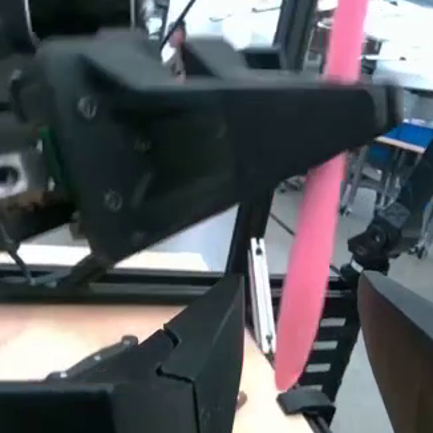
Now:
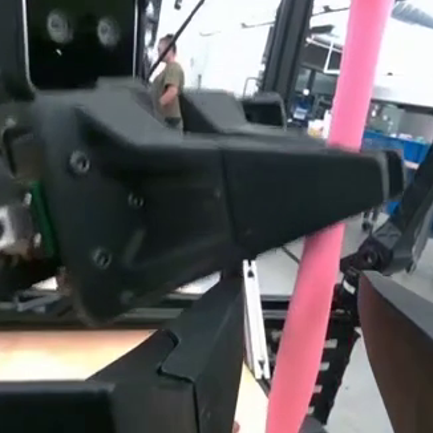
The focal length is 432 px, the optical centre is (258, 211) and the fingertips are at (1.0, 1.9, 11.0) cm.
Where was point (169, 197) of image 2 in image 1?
[174, 140]
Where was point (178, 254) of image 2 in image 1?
[185, 195]
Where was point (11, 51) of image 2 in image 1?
[11, 1]
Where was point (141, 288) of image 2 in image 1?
[150, 229]
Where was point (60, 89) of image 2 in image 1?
[62, 36]
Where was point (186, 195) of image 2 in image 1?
[191, 137]
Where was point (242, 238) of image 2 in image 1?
[246, 176]
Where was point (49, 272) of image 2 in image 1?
[64, 218]
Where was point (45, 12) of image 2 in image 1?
out of view
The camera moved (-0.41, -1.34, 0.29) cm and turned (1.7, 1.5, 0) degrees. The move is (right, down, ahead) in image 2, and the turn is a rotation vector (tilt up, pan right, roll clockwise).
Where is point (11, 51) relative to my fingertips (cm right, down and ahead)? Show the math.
Same point in image 1: (11, 1)
Lens distortion: small
With the camera's turn undone = (11, 1) rotated by (-1.7, -1.5, 0) degrees = (-1, 14)
Shift in y = 14 − 51 = -37 px
Pixels from centre = 14 − 211 = -197 px
Depth = (focal length × move down − pixels from centre × move ahead) ÷ shift = (432 × (-1.34) − (-197) × 0.29) ÷ (-37) = (-578.88 − (-57.13)) ÷ (-37) = -521.75 ÷ (-37) = 14.1 cm
Right of the camera ≈ -8.2 cm
Down from the camera ≈ -5.3 cm
Offset = (right, down, depth) − fingertips = (-8.2, -5.3, 14.1) − (1.0, 1.9, 11.0) = (-9.2, -7.2, 3.1) cm
Between the fingers? no
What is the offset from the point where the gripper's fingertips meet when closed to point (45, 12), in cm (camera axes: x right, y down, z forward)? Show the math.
Same point in image 1: out of view, so can't triangulate
Depth by eye ≈ 13.5 cm
Right of the camera = (x − centre x) × depth ÷ focal length = (45 − 258) × 13.5 ÷ 432 = -6.7 cm
Down from the camera = (y − centre y) × depth ÷ focal length = (12 − 211) × 13.5 ÷ 432 = -6.2 cm
Offset = (right, down, depth) − fingertips = (-6.7, -6.2, 13.5) − (1.0, 1.9, 11.0) = (-7.7, -8.1, 2.5) cm
Between the fingers? no
